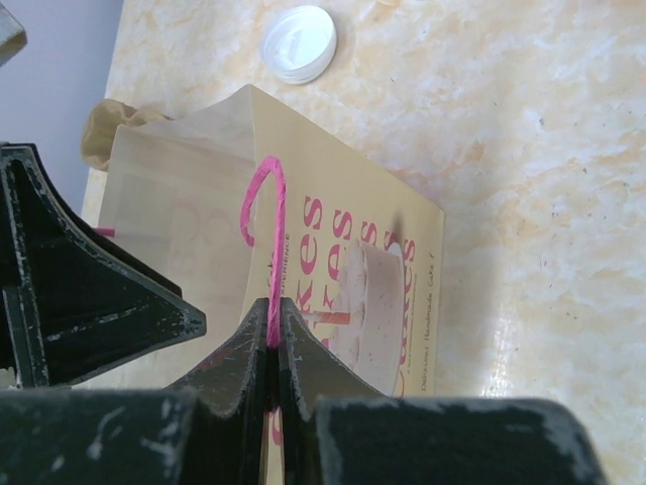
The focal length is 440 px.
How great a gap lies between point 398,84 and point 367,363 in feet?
1.048

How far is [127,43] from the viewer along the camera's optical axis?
30.27 inches

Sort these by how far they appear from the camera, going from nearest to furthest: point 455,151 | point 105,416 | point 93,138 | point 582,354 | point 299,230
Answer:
1. point 105,416
2. point 299,230
3. point 582,354
4. point 455,151
5. point 93,138

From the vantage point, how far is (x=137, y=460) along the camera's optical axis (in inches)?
1.14

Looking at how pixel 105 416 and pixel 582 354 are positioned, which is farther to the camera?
pixel 582 354

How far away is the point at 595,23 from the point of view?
384 mm

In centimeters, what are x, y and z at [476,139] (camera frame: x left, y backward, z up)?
(-14.2, -41.9, 9.5)

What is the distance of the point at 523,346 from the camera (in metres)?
0.372

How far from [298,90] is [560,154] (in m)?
0.302

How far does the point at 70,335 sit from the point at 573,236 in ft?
1.197

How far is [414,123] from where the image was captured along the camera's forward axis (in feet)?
1.489

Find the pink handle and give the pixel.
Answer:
(278, 243)

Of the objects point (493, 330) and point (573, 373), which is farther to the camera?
point (493, 330)

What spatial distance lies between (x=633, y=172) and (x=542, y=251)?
0.284 feet

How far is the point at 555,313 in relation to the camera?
364mm

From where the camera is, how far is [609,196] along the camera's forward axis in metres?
0.359

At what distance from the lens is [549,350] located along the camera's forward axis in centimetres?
36.2

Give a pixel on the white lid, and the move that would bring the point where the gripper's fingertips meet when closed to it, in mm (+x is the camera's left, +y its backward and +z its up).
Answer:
(300,42), offset (11, -373, 260)

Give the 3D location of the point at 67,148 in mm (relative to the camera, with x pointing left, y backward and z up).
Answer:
(486, -788, 180)
